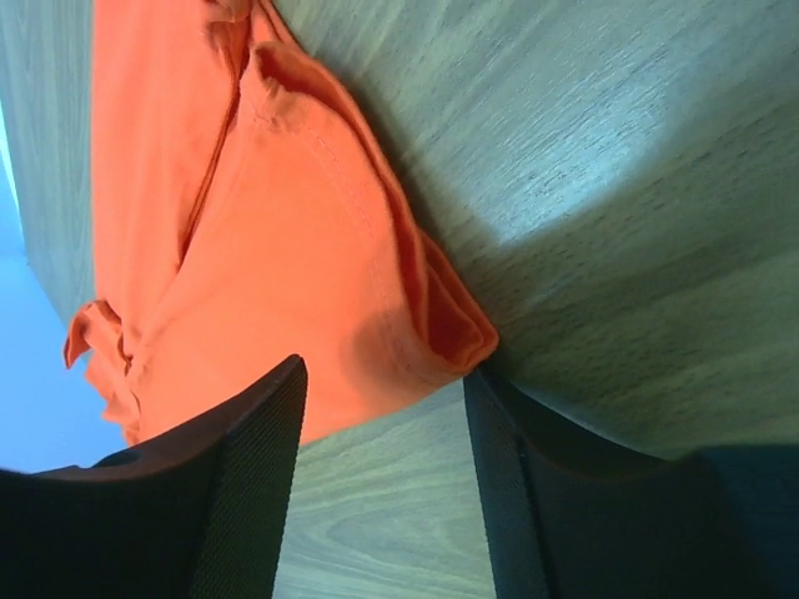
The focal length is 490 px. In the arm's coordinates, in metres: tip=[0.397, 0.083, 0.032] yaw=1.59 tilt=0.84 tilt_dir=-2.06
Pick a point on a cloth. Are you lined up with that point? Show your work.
Cloth: pixel (259, 240)
Going straight down, the gripper lands at: (393, 360)
Gap right in the image ≈ -0.073 m
Gap up in the image ≈ 0.019 m
Image right, in the arm's axes = (cos(yaw), sin(yaw)) = (cos(1.59), sin(1.59)) = (-0.019, 1.000)
Image up, in the arm's axes = (-sin(yaw), cos(yaw)) = (-1.000, -0.019)
Move = gap right × image right + gap up × image up = -0.073 × (-0.019, 1.000) + 0.019 × (-1.000, -0.019) = (-0.018, -0.073) m
Goal = tip + move = (0.397, 0.083) + (-0.018, -0.073) = (0.379, 0.010) m
Distance to move = √((-0.018)² + (-0.073)²) = 0.075 m
Lined up (within 0.02 m)? 0.075 ≥ 0.02, so no
